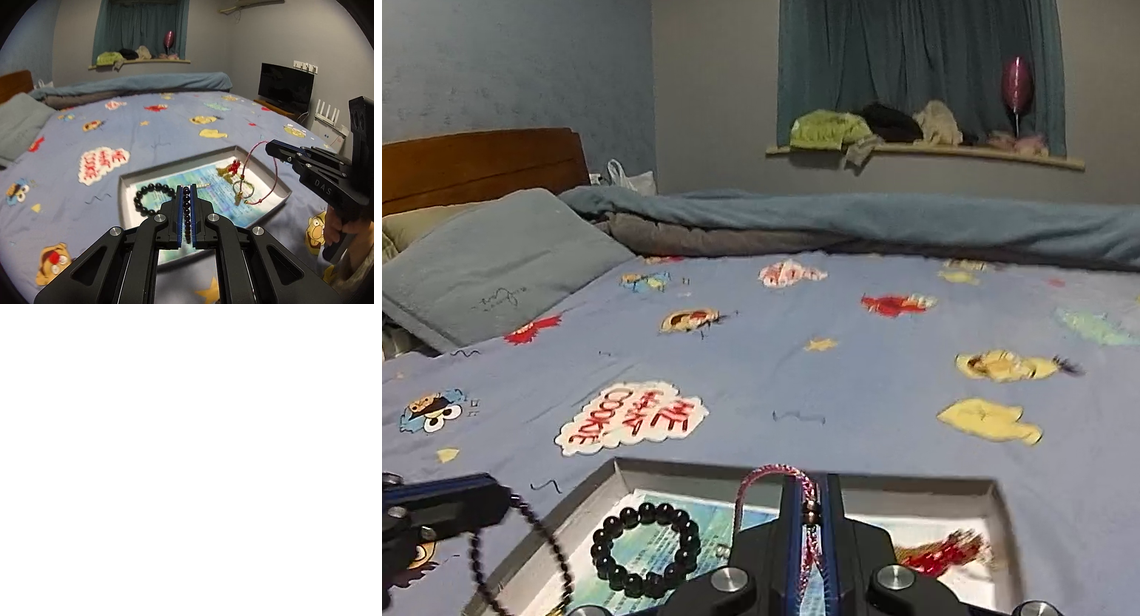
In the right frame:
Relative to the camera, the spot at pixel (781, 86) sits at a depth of 217 centimeters.
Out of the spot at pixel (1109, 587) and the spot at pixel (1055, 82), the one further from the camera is the spot at pixel (1055, 82).
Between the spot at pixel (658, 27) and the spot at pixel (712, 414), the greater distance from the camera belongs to the spot at pixel (658, 27).
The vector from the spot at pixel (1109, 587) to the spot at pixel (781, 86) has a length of 240 centimeters.
